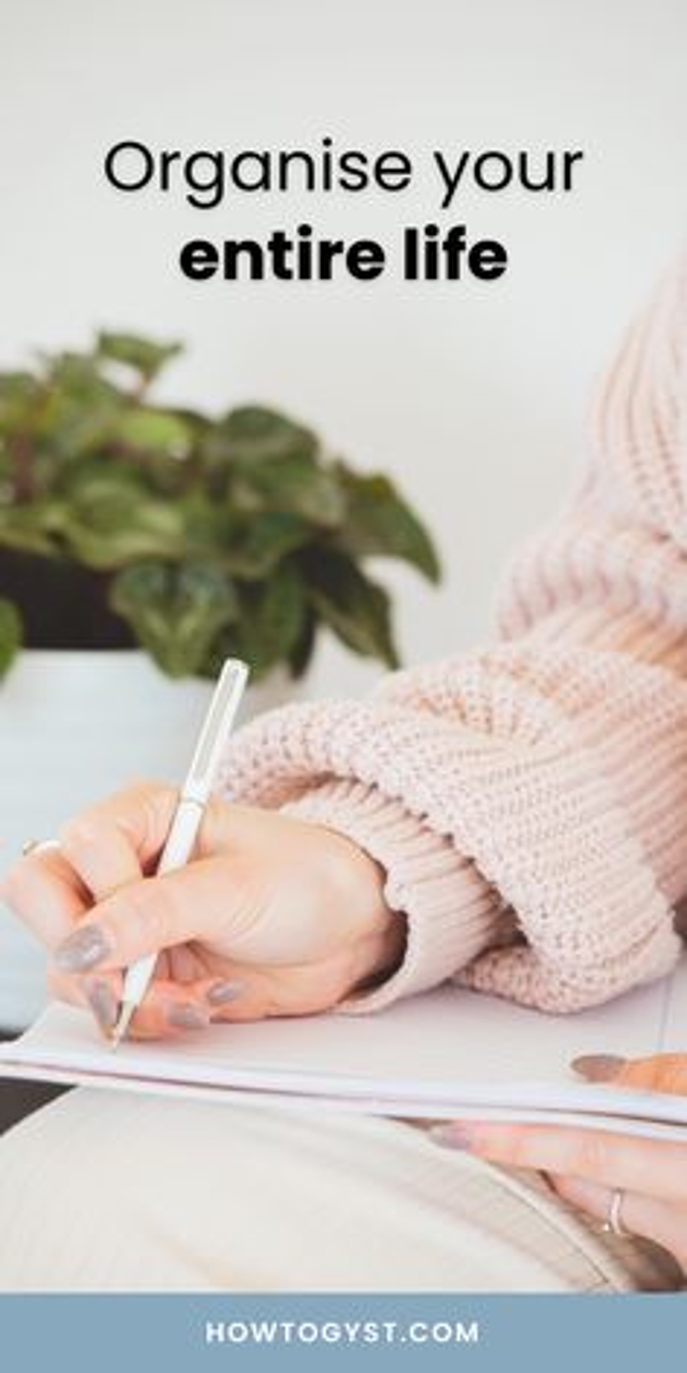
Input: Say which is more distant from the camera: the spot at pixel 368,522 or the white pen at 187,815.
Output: the spot at pixel 368,522
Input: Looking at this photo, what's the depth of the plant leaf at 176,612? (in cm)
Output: 130.1 cm
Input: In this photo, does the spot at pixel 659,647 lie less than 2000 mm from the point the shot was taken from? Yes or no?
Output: yes
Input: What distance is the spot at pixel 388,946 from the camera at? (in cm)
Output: 82.5 cm
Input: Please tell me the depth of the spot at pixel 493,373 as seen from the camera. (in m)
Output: 1.439 m
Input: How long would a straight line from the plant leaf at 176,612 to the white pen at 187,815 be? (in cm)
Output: 53.9 cm
